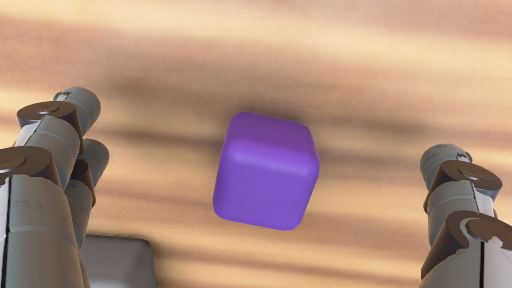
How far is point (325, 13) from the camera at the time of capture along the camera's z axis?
127mm

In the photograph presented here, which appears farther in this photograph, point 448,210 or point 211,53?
point 211,53

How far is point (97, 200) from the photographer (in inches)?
7.07

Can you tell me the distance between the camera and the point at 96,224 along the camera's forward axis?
0.619ft

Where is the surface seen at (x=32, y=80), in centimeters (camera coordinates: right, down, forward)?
(-10.7, -3.0, 14.6)

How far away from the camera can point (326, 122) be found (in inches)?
5.94

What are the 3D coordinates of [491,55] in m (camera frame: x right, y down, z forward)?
(0.103, -0.039, 0.133)

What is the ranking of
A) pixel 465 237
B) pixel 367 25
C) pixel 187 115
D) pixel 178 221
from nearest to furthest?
pixel 465 237
pixel 367 25
pixel 187 115
pixel 178 221

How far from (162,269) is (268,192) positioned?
0.127 m

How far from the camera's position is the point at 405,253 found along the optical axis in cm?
19.2

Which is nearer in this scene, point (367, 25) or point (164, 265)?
point (367, 25)

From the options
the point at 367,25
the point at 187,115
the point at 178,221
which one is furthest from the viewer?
the point at 178,221

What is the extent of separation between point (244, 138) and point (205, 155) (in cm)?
5.0

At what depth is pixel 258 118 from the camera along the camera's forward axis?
0.453 feet

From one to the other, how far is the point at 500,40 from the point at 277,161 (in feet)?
0.359

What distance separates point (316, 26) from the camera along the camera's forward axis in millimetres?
130

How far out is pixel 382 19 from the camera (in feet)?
0.419

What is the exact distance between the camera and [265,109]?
149 millimetres

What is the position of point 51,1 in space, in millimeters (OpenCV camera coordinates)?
(-86, -60, 129)

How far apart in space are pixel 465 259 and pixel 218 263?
16.0cm

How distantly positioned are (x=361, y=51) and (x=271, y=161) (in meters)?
0.065

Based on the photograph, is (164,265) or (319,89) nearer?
(319,89)

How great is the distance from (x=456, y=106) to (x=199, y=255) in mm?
169
